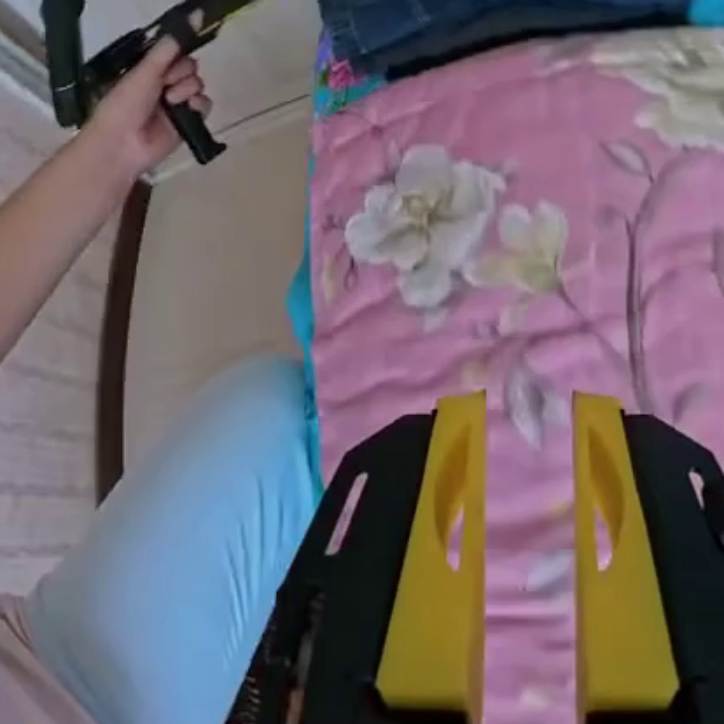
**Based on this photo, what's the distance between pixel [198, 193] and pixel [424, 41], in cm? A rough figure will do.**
129 cm

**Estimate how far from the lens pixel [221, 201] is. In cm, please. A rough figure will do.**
145 cm

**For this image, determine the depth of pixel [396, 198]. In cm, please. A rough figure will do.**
38 cm

